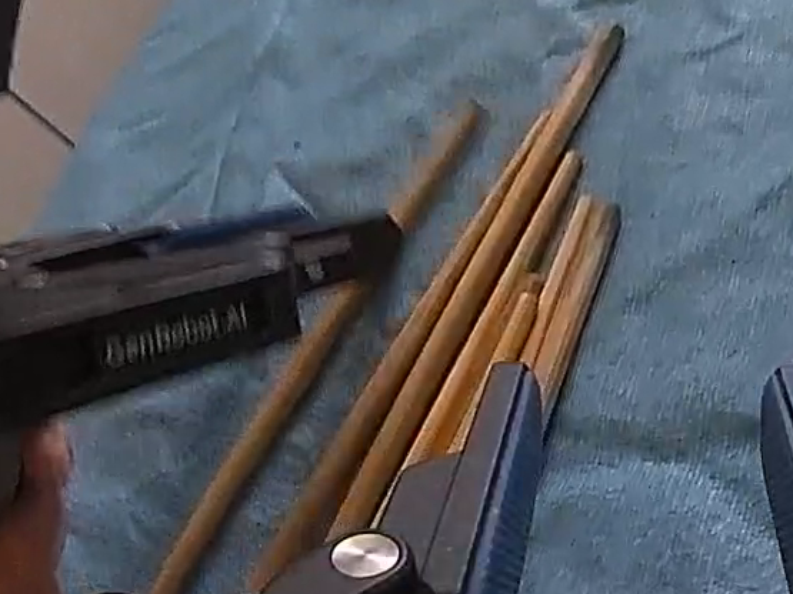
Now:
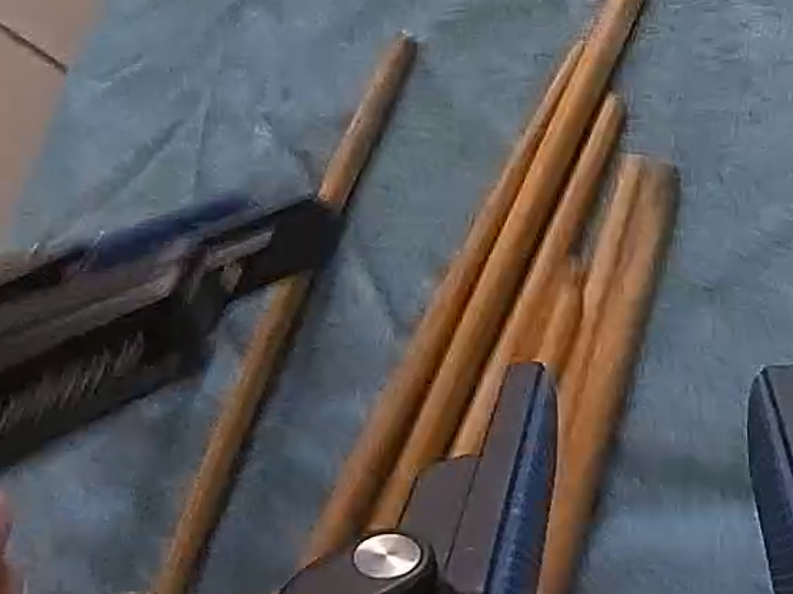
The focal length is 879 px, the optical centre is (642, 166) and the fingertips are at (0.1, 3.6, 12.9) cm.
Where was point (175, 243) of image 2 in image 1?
[261, 236]
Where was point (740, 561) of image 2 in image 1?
[653, 505]
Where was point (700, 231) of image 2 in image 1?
[633, 252]
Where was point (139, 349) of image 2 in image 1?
[244, 315]
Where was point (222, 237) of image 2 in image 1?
[305, 237]
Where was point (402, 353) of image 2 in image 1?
[387, 350]
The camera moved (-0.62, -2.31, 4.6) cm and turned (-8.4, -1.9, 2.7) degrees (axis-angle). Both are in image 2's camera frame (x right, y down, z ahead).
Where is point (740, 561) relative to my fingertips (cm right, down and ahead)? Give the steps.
Same point in image 1: (653, 505)
Lens distortion: large, but it mostly cancels out here
Corrected for the turn = (653, 505) rotated by (8.4, 1.9, -2.7) degrees = (693, 363)
Parallax in y = 363 − 561 = -198 px
Pixels from centre = 363 − 166 = 197 px
Depth = (focal length × move down − pixels from centre × move ahead) / parallax = (879 × (-2.31) − 197 × 4.6) / (-198) = (-2030.49 − 906.2) / (-198) = -2936.69 / (-198) = 14.8 cm
Right of the camera ≈ 1.8 cm
Down from the camera ≈ 7.2 cm
From the fingertips = (right, down, depth) − fingertips = (1.8, 7.2, 14.8) − (0.1, 3.6, 12.9) = (1.7, 3.6, 1.9) cm
Between the fingers? no
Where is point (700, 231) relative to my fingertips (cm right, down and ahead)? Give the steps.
Same point in image 1: (633, 252)
Lens distortion: small
Corrected for the turn = (633, 252) rotated by (8.4, 1.9, -2.7) degrees = (663, 123)
Parallax in y = 123 − 231 = -108 px
Pixels from centre = 123 − 166 = -43 px
Depth = (focal length × move down − pixels from centre × move ahead) / parallax = (879 × (-2.31) − (-43) × 4.6) / (-108) = (-2030.49 − (-197.8)) / (-108) = -1832.69 / (-108) = 17.0 cm
Right of the camera = (x − centre x) × depth / focal length = (700 − 642) × 17.0 / 879 = 1.1 cm
Down from the camera = (y − centre y) × depth / focal length = (231 − 166) × 17.0 / 879 = 1.3 cm
From the fingertips = (right, down, depth) − fingertips = (1.1, 1.3, 17.0) − (0.1, 3.6, 12.9) = (1.0, -2.3, 4.1) cm
Between the fingers? no
